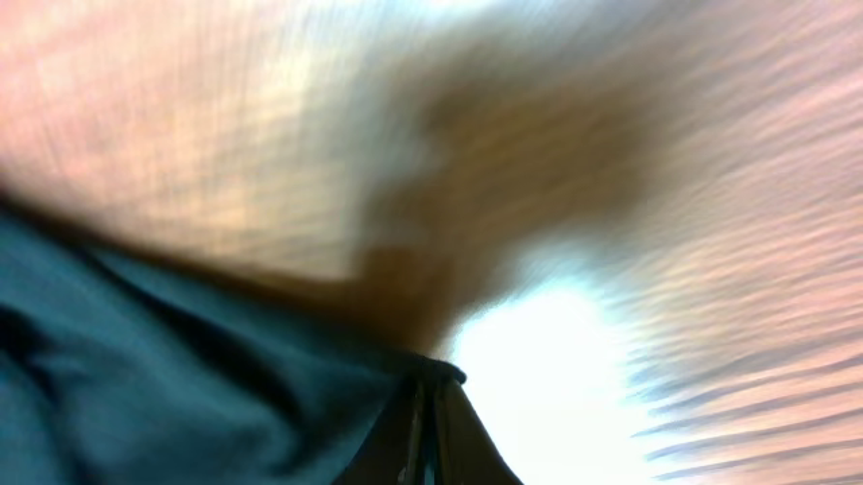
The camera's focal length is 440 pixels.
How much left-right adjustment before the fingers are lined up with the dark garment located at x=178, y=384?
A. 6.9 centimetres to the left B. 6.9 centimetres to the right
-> A
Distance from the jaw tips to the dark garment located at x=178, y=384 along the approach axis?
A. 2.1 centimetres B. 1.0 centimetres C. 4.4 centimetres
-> A
